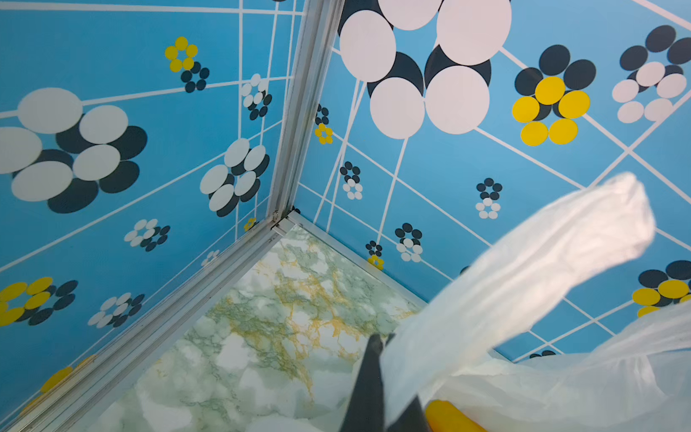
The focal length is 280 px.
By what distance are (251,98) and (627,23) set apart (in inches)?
18.09

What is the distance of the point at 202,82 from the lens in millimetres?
318

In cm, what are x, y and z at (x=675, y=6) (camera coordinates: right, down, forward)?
(33.9, -20.1, 22.8)

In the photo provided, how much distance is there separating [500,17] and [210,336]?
0.553 meters

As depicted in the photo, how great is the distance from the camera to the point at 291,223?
624mm

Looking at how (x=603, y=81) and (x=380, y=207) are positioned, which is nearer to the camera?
(x=603, y=81)

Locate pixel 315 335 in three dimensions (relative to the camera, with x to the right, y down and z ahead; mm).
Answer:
(-42, 174, 481)

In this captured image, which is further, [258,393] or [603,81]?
[258,393]

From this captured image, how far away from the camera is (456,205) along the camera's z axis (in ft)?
1.510

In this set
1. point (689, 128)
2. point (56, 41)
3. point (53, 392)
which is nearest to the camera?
point (56, 41)

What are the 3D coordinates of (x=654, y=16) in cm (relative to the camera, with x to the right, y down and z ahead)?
(32.7, -19.7, 23.9)

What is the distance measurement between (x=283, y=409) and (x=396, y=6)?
0.525m

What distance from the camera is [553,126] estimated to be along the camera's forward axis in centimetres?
33.4

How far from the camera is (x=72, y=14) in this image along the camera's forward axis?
20.4 cm

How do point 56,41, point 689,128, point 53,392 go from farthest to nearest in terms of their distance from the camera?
point 53,392 > point 689,128 > point 56,41

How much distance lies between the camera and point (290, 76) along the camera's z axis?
43.5 cm

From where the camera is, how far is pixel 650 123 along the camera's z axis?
0.283 m

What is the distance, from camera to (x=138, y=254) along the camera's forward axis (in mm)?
397

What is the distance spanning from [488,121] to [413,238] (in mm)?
246

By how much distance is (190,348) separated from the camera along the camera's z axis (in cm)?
42.8

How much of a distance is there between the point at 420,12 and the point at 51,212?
431 millimetres

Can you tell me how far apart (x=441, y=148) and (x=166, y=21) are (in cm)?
35.7

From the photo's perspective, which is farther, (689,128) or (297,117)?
(297,117)
